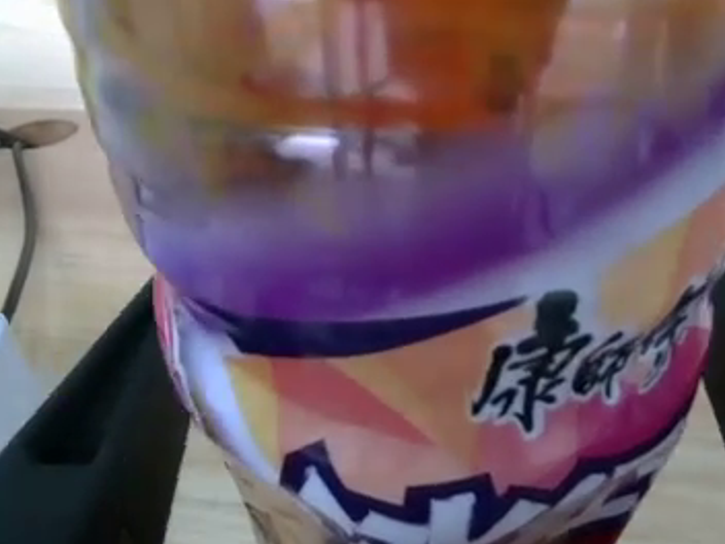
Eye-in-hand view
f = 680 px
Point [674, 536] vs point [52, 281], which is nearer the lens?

point [674, 536]

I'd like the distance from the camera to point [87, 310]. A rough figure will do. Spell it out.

thirty-one centimetres

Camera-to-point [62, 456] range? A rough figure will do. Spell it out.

eight centimetres

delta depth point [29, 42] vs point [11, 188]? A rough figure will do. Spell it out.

six centimetres

